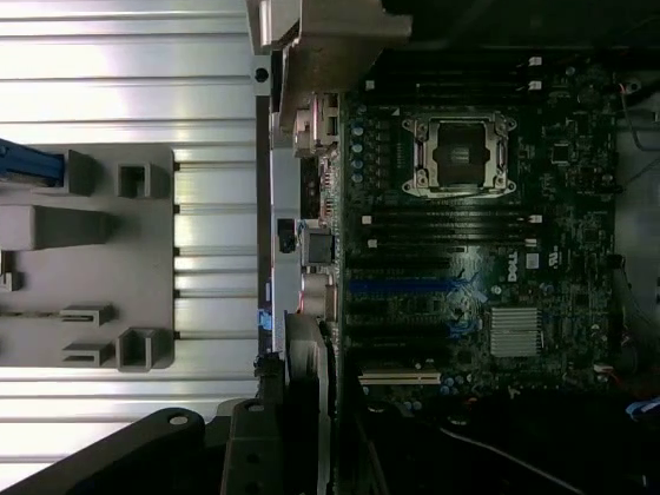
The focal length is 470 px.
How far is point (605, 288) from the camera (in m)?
0.42
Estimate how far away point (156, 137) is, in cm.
43.2
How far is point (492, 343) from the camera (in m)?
0.41
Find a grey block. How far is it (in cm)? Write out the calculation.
Location: (25, 228)
Endpoints: (52, 208), (52, 248)
Span in the image = 248 - 208 = 40 px
True span ≈ 2.7 cm
Depth = focal length · true span / span in the image = 470 · 2.7 / 40 = 31.7 cm
